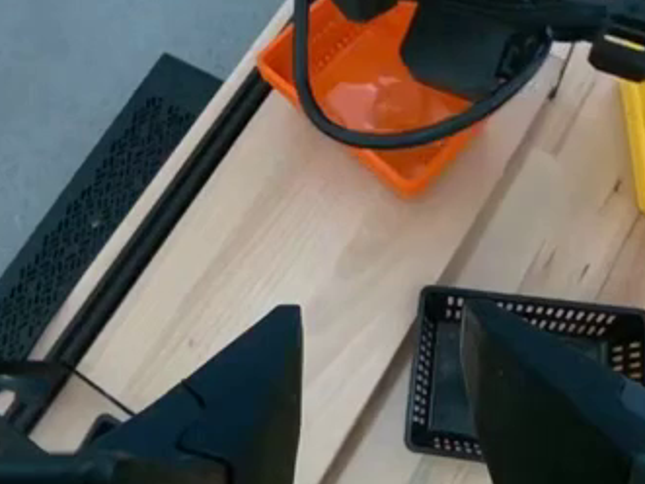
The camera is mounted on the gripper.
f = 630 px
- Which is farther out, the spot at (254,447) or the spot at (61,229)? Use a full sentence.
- Of the spot at (254,447) and the spot at (61,229), the one with the larger depth is the spot at (61,229).
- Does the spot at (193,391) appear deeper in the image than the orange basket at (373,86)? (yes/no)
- no
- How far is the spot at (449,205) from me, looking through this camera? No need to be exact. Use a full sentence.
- In camera coordinates, the spot at (449,205) has a depth of 48cm.
